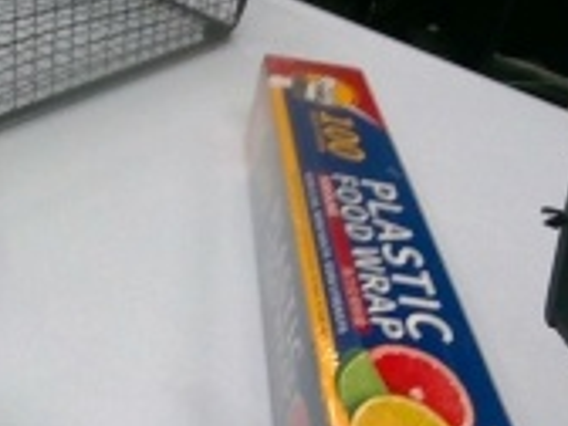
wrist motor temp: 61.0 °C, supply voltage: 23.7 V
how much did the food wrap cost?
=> I can't tell the price of the food wrap from the photo.
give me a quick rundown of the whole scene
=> A long, colourful box of plastic food wrap with fruit pictures on it lies on a white surface. Part of a dark wire mesh container shows at the top left, and a dark object is cut off at the right edge. The background at the top right is very dark.
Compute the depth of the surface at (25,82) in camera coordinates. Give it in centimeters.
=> 40.4 centimeters
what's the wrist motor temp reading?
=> The wrist motor temperature is 61.0 °C.
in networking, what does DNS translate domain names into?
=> IP addresses
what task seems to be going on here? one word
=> Unclear
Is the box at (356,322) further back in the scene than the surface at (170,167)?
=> no
